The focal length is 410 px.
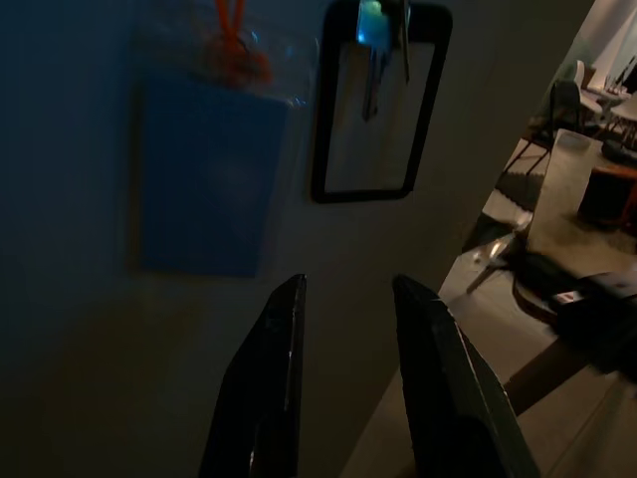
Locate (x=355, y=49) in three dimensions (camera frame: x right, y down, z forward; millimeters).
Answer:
(14, -83, 178)

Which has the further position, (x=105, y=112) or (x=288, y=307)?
(x=105, y=112)

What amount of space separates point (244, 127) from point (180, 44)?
0.034 metres

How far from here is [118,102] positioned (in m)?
0.135

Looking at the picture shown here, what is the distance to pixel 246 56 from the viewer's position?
0.150 metres

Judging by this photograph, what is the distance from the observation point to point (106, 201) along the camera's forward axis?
151 millimetres

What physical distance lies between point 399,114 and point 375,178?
39 mm

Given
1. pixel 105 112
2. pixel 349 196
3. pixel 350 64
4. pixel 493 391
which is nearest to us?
pixel 493 391

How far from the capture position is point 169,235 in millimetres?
159

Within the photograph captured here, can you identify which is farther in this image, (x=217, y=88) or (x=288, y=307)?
(x=217, y=88)

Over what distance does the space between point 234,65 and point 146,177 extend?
0.052 meters

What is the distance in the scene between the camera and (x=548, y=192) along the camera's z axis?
704mm

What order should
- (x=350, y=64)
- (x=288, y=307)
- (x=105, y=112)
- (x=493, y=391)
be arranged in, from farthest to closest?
(x=350, y=64)
(x=105, y=112)
(x=288, y=307)
(x=493, y=391)

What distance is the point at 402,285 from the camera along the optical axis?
102 mm

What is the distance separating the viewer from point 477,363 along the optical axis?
0.074 m

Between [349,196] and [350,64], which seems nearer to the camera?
[350,64]

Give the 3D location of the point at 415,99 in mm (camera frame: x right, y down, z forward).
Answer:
(49, -73, 213)

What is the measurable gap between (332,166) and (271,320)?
0.139 m

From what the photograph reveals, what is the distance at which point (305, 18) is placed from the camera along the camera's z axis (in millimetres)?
162

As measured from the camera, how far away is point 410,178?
0.827ft

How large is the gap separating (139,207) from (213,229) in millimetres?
29

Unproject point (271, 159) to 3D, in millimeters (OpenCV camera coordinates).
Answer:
(-20, -30, 154)

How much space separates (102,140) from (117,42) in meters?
0.032
